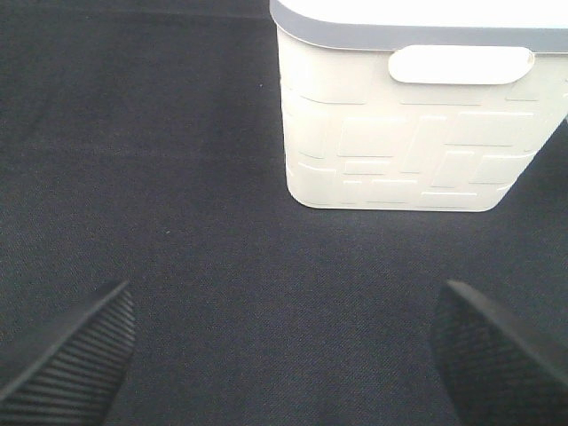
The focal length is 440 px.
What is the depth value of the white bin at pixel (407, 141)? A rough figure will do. 31 centimetres
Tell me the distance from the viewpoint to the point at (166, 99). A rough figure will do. 49 centimetres
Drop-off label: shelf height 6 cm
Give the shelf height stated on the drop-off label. 6 cm
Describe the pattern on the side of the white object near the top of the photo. It has a pattern of rectangular blocks, rather like brickwork or a woven basket.
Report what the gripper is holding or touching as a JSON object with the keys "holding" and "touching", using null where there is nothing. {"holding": null, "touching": null}
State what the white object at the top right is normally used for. It is normally used for holding or storing things.
